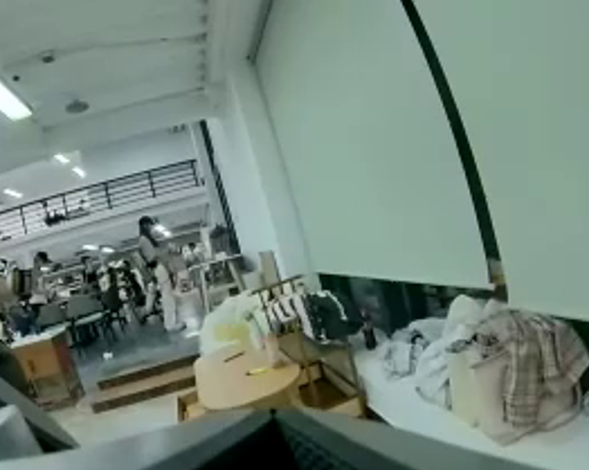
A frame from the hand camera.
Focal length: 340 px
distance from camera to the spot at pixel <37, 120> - 284 cm
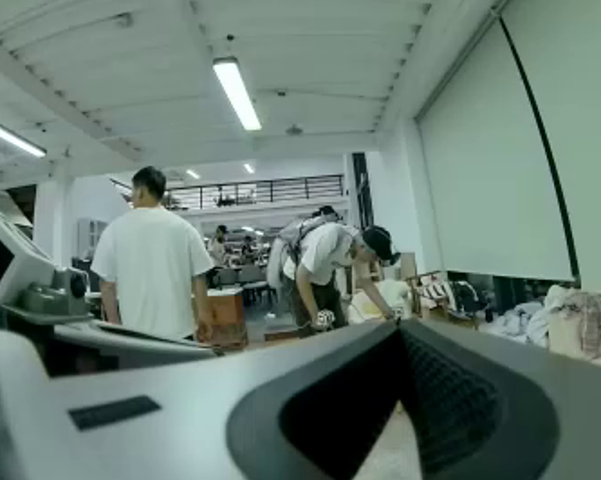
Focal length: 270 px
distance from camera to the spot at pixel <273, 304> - 524 cm
